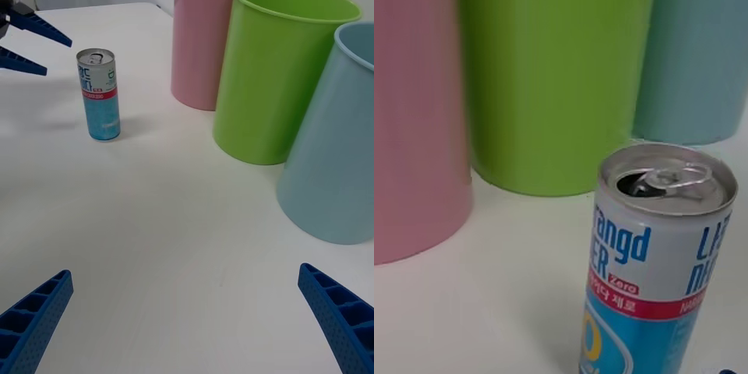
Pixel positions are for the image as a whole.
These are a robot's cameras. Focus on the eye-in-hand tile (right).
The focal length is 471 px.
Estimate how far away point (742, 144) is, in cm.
47.6
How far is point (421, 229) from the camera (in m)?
0.332
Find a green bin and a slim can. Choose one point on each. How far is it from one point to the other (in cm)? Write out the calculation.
Green bin: pixel (555, 22), depth ≈ 30.9 cm
Slim can: pixel (651, 277), depth ≈ 18.0 cm
Difference in the image plane ≈ 16.7 cm
Depth difference = 30.9 - 18.0 = 12.9 cm
Distance = √(difference in the image plane² + depth difference²) = √(16.7² + 12.9²) = 21.1 cm
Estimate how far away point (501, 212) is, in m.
0.386
